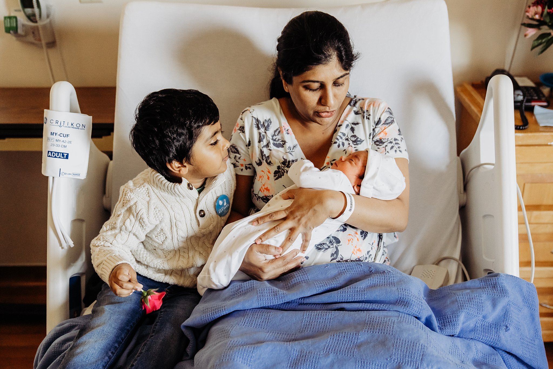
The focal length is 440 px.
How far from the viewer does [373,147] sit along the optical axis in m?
1.36

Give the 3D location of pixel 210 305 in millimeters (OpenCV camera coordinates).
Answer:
(-169, 309, 1122)

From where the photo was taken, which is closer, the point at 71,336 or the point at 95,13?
the point at 71,336

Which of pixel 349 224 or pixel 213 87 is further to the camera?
pixel 213 87

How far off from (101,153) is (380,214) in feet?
3.25

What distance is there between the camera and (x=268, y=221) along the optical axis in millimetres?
1195

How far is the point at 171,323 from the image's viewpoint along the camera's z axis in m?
1.19

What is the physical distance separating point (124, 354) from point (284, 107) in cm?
86

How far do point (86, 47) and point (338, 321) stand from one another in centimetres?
160

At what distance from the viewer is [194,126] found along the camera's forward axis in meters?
1.17

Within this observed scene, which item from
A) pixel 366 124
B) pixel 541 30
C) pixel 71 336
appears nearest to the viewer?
pixel 71 336

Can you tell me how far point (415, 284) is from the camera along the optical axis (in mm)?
1105

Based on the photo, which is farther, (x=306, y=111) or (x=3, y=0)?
(x=3, y=0)

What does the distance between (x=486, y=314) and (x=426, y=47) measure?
0.92 m

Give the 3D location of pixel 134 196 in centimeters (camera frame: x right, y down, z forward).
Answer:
(-40, 3, 124)

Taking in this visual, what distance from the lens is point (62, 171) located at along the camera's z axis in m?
1.28

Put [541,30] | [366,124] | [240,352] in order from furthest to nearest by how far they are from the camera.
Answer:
[541,30] → [366,124] → [240,352]

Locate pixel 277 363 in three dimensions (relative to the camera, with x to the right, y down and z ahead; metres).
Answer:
(0.00, 0.37, 0.92)

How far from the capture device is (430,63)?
5.02 ft

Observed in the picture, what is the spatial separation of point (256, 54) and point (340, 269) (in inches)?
33.5

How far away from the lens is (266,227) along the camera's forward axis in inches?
46.8

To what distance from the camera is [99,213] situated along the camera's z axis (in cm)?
154

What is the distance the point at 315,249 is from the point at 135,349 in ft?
1.81
